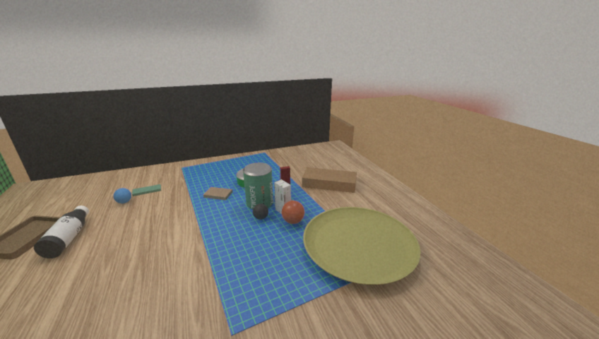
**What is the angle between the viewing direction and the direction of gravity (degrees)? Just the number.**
64

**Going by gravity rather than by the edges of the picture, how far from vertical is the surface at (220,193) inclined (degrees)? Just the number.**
88

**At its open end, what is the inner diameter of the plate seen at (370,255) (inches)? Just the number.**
9.4

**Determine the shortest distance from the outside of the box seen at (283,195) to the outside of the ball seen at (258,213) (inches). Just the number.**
1.2

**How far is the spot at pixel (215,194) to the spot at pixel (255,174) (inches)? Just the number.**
6.8

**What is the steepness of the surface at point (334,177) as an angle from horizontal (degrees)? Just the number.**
1

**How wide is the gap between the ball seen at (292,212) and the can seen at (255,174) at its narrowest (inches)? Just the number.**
2.3

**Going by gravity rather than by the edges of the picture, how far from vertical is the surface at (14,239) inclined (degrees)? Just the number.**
90

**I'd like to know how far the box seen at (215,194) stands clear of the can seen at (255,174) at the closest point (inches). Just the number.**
2.4

